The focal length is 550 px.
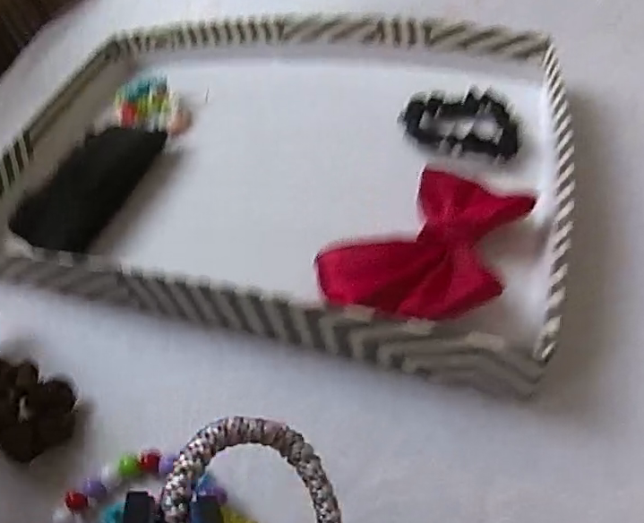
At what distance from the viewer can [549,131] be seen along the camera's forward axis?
0.288 m

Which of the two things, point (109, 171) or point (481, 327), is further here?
point (109, 171)

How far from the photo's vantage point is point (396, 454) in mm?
196

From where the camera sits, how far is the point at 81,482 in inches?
7.91

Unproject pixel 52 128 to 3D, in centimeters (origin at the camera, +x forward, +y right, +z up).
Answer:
(35.3, -18.5, 10.3)

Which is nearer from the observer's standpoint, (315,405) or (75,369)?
(315,405)

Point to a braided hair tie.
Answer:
(304, 465)

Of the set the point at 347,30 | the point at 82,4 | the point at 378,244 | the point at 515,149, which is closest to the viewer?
the point at 378,244

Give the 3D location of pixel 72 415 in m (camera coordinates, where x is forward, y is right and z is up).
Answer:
(0.219, -0.110, -0.068)

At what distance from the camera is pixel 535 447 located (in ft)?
0.624

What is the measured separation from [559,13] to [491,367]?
0.298 m

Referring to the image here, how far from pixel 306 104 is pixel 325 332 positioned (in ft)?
0.597

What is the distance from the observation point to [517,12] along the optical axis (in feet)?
1.164

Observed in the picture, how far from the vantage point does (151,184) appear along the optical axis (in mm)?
317

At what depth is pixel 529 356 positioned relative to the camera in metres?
0.177

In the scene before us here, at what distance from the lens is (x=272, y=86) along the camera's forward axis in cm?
36.2

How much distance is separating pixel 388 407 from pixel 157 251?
5.83 inches

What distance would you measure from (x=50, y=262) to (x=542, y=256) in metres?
0.232
